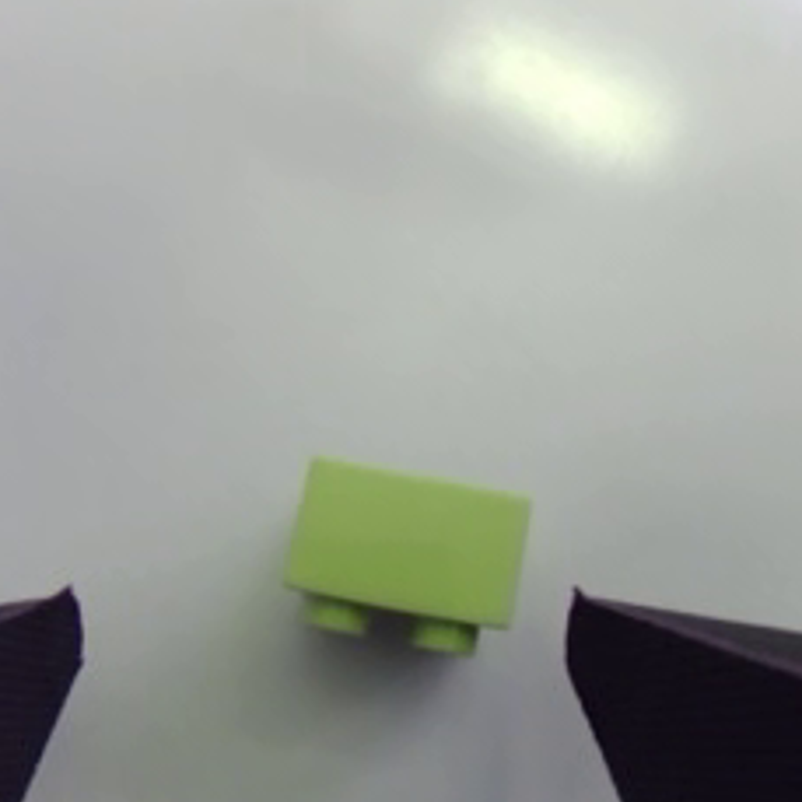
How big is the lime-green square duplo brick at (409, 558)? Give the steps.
Actual size ≈ 3.1 cm
Edges: (296, 537), (516, 579)
Size in the image = √((516 - 296)² + (579 - 537)²) = 224 px
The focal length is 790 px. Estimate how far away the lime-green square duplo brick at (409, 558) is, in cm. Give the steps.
Depth = focal length × actual size / size in the image = 790 × 3.1 / 224 = 10.9 cm
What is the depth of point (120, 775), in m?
0.13
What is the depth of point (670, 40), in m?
0.17
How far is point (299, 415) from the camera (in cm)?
14.6
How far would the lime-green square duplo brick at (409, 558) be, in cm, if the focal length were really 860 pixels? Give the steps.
Depth = focal length × actual size / size in the image = 860 × 3.1 / 224 = 11.9 cm
